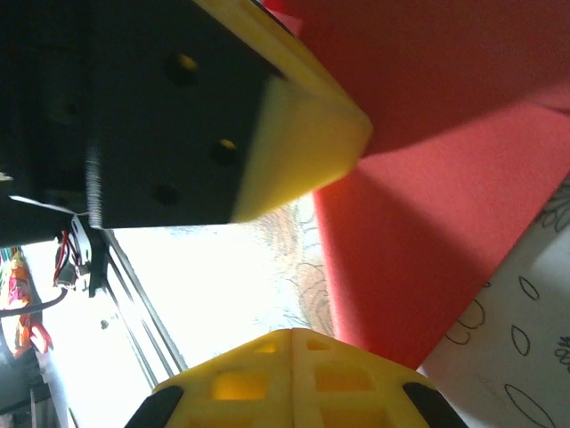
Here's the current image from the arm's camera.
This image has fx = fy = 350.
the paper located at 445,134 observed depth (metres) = 0.08
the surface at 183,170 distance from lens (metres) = 0.07
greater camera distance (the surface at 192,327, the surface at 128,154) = surface at 192,327
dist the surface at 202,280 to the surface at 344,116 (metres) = 0.12
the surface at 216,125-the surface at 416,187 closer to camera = surface at 216,125
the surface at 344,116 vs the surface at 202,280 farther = surface at 202,280
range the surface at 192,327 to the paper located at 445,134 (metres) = 0.16
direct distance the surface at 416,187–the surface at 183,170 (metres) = 0.06
